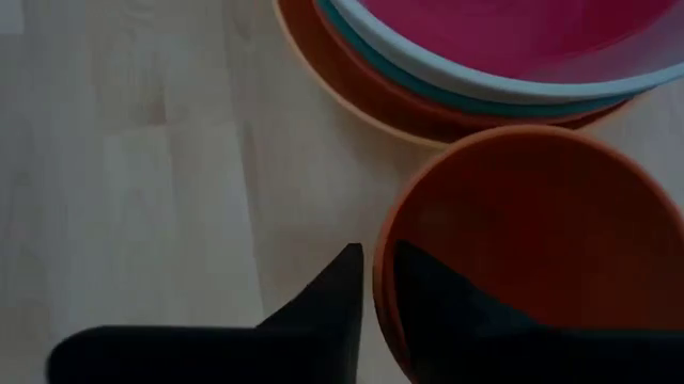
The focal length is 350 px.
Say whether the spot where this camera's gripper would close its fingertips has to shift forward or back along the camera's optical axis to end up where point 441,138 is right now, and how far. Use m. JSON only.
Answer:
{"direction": "forward", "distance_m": 0.030}

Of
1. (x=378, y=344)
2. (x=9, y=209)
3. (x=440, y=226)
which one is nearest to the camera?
(x=440, y=226)

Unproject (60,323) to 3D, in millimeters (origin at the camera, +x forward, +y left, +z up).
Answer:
(205, 171, -78)

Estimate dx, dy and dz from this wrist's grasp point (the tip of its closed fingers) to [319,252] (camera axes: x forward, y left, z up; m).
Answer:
(0.086, 0.026, -0.015)

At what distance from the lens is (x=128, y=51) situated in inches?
8.32

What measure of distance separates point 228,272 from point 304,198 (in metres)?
0.06

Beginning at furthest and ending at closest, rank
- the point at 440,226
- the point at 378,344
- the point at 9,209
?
the point at 9,209, the point at 378,344, the point at 440,226

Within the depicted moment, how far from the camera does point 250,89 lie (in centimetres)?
20.4

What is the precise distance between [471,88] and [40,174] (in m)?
0.25

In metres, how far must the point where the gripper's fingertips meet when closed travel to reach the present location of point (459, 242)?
0.04

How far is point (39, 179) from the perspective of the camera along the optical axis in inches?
8.32

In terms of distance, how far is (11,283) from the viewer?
209mm

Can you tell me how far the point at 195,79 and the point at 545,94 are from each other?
0.626 ft

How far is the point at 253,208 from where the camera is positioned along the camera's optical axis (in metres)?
0.20

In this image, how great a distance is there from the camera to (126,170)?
207 mm

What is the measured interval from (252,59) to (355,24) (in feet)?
0.43

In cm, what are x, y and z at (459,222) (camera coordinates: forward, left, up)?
(13.7, -4.5, -1.2)

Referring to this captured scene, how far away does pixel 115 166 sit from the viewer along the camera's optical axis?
20.8cm

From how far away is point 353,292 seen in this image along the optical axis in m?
0.07

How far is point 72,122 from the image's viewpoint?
0.21 meters

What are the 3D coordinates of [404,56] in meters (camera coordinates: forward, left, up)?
(0.090, -0.015, 0.036)

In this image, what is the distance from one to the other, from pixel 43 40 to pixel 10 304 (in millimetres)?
165

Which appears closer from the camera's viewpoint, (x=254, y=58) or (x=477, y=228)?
(x=477, y=228)

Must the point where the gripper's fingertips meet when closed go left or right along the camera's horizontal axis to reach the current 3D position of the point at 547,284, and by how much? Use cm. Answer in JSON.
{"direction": "right", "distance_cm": 6.5}

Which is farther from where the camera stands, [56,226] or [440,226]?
[56,226]

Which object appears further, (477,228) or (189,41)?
(189,41)
